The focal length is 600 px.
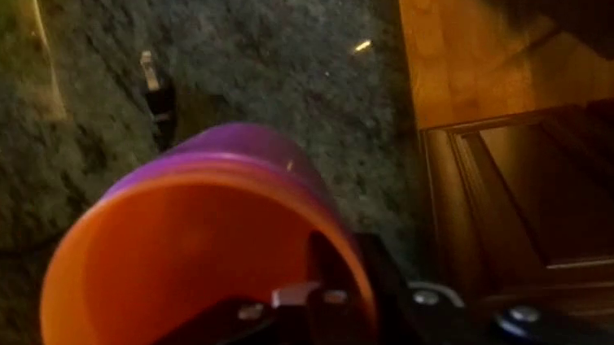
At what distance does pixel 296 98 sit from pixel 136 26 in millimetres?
110

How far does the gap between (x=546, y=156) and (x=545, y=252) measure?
12.56 inches

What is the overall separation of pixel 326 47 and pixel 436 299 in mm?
247

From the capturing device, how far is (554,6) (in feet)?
3.81

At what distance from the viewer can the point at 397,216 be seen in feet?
1.23

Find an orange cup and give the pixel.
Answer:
[197, 255]

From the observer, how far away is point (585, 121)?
0.99m

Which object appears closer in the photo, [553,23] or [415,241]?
[415,241]

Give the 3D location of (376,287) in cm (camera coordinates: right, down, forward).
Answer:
(1.6, 2.7, 14.0)

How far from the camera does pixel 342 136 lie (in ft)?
1.21

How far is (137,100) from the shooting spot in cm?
38.2

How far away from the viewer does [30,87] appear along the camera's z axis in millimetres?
392

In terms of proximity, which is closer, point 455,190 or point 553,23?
point 455,190

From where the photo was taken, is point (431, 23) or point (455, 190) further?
point (431, 23)

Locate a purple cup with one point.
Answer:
[239,140]

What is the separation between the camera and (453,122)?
1238 millimetres

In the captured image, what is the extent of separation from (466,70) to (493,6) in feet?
0.40

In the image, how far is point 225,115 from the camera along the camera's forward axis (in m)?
0.38

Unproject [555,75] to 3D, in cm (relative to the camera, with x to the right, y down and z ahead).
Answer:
(45.7, -17.9, 119.1)
